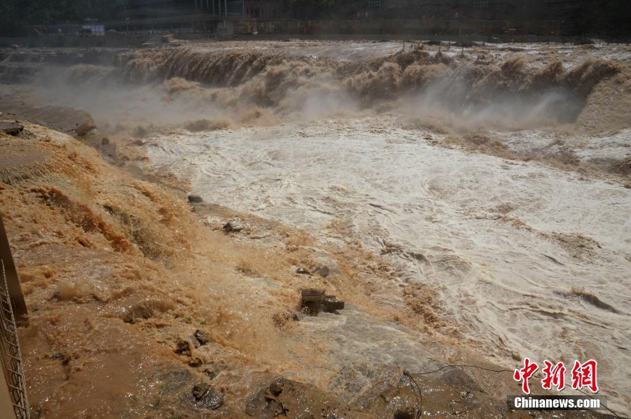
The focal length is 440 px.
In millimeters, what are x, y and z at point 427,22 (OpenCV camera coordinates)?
(7327, -12316, 29156)

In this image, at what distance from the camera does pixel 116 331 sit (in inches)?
162

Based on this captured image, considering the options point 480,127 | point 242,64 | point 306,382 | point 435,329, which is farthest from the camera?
point 242,64

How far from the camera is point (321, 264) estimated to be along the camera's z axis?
7.73 metres

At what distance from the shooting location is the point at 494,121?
1471cm

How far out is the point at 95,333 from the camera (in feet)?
13.3

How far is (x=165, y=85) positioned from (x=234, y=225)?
17324mm

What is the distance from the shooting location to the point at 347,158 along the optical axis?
1302cm

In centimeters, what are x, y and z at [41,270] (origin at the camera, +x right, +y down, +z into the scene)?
(-295, 65, 477)

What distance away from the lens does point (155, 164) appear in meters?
13.3

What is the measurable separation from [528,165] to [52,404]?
1177 centimetres

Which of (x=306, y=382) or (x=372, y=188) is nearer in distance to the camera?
(x=306, y=382)

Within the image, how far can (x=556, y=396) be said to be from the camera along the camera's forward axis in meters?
4.12

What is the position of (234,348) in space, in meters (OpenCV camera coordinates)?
(-0.83, 1.42, 4.55)

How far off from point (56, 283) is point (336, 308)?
3.35m

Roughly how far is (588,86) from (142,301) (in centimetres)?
1469

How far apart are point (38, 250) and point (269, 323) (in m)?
2.86

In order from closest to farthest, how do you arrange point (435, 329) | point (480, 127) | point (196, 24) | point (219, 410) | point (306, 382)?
1. point (219, 410)
2. point (306, 382)
3. point (435, 329)
4. point (480, 127)
5. point (196, 24)

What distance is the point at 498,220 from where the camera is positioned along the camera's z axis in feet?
30.2

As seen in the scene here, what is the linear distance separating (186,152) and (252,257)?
7692 mm

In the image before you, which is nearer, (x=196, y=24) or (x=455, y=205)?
(x=455, y=205)

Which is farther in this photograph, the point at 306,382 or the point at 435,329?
the point at 435,329

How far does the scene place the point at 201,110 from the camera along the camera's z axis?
20188mm
